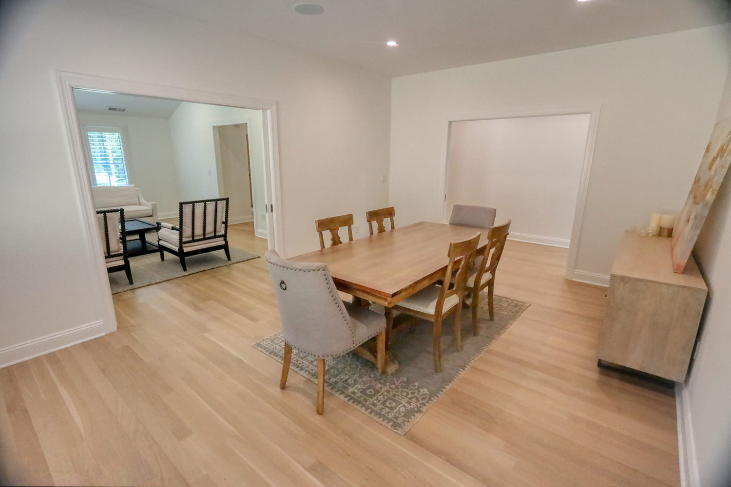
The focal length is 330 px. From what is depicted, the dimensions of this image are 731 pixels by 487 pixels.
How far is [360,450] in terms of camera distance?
1657mm

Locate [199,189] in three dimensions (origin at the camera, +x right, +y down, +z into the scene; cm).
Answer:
(-349, -114, 694)

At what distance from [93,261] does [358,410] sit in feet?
7.65

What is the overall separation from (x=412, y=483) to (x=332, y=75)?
4.11 metres

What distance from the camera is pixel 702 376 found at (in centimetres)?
166

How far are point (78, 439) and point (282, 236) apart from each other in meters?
2.49

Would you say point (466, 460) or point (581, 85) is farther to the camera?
point (581, 85)

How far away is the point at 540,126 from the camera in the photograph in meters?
5.19

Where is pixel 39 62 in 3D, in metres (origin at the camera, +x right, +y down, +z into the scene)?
(-2.14, -1.19, 2.17)

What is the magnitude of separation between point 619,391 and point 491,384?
2.54 ft

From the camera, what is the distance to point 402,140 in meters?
5.02

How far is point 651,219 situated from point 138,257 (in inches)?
241

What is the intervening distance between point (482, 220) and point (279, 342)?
223 cm

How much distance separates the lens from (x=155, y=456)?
160 cm

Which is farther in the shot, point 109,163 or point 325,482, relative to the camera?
point 109,163

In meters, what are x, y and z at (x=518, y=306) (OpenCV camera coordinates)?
(1.48, 0.61, 3.20)

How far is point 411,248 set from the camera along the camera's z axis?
100 inches

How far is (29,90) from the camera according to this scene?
2156mm

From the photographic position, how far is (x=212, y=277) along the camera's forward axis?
3.97 m

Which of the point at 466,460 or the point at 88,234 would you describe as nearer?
the point at 466,460

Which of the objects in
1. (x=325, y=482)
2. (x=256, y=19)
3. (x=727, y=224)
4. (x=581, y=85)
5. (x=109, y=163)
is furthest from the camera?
(x=109, y=163)

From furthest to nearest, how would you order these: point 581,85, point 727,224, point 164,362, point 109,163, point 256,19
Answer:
point 109,163 → point 581,85 → point 256,19 → point 164,362 → point 727,224

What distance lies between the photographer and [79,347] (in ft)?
8.23
